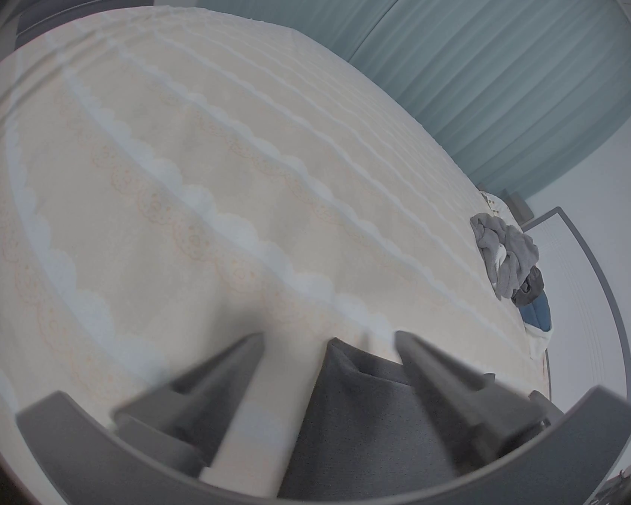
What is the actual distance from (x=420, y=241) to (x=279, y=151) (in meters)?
0.179

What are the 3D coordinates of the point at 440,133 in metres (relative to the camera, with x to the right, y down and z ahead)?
(0.865, -0.819, 1.045)

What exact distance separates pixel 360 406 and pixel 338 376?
2.1cm

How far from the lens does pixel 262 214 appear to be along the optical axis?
119 millimetres

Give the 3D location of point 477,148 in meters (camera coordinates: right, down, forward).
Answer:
(1.140, -0.722, 0.987)

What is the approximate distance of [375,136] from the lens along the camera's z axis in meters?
0.288

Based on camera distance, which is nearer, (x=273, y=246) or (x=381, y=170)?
(x=273, y=246)

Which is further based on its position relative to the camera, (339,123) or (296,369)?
(339,123)

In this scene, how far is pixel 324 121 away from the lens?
0.219 meters

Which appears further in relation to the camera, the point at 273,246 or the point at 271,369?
the point at 273,246

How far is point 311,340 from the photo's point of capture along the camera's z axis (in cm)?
10.1

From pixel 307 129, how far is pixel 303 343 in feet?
0.665

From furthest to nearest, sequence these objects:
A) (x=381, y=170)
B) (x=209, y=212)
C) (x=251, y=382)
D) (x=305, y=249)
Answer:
1. (x=381, y=170)
2. (x=305, y=249)
3. (x=209, y=212)
4. (x=251, y=382)

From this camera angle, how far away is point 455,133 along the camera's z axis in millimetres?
996

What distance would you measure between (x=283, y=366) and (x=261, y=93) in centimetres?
25.9

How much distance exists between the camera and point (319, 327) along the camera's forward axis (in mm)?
106

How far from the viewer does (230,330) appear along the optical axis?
84mm

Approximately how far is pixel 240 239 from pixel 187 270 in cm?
3.3

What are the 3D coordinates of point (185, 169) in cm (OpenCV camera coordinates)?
(-8.2, -5.0, 10.3)

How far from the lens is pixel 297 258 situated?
0.119 metres

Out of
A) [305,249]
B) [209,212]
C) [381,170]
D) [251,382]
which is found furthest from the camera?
[381,170]

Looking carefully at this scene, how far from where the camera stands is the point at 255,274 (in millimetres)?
102

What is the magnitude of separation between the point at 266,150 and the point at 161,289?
12.5 centimetres
